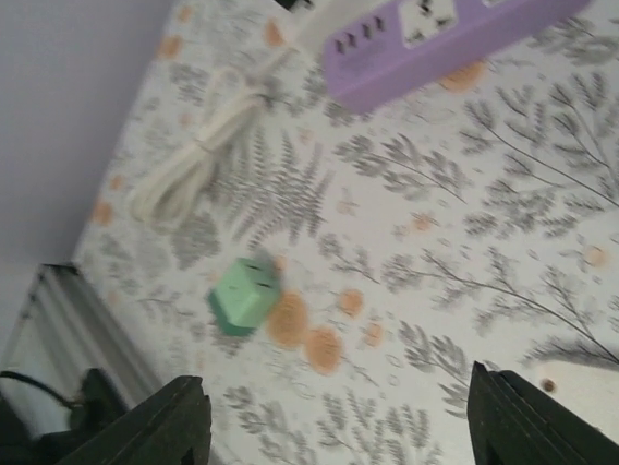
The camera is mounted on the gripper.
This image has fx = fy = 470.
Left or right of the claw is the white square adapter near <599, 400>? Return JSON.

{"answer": "right"}

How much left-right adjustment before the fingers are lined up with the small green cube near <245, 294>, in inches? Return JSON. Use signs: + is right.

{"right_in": -2.9}

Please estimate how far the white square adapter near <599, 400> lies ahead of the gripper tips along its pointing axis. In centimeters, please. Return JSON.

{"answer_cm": 8.1}

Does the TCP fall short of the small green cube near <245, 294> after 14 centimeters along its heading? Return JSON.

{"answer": true}

